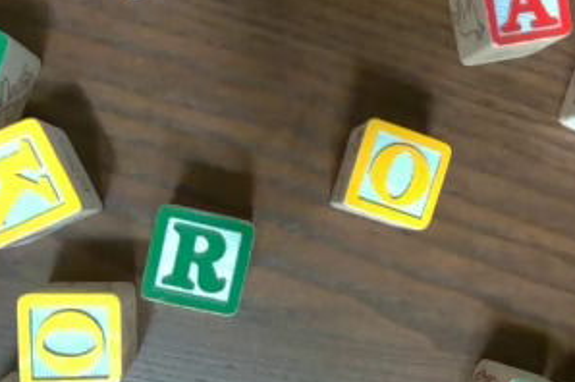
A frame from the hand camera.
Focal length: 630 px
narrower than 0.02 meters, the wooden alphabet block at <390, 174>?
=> no
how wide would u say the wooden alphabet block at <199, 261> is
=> About 0.030 meters, judging by the image.
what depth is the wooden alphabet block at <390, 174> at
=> Somewhere near 0.203 meters.
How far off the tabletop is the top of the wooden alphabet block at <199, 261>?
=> Its top is 0.030 meters up.
